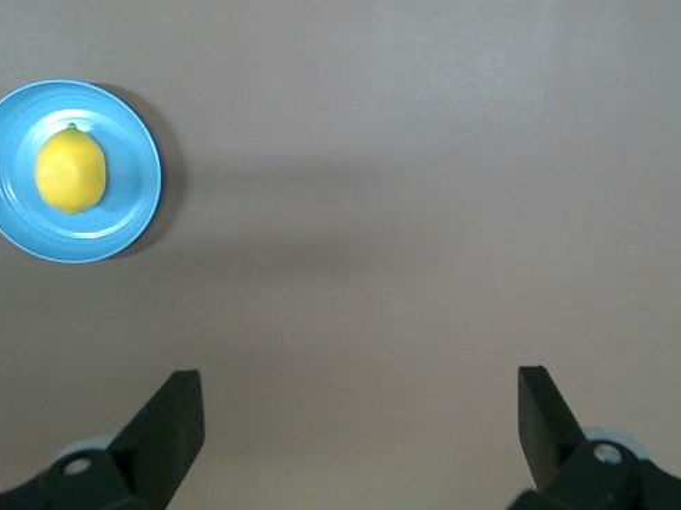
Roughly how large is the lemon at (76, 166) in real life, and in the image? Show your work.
True span ~ 7.3 cm
Endpoints: (43, 200), (97, 146)
Span in the image = sqrt((97 - 43)**2 + (200 - 146)**2) = 76 px
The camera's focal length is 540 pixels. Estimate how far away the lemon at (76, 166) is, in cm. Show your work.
Depth = focal length * true span / span in the image = 540 * 7.3 / 76 = 51.9 cm
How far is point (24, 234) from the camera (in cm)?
58.1
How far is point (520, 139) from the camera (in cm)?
60.0
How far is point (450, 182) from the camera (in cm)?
60.5
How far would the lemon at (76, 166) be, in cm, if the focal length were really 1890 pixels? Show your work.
Depth = focal length * true span / span in the image = 1890 * 7.3 / 76 = 181.5 cm
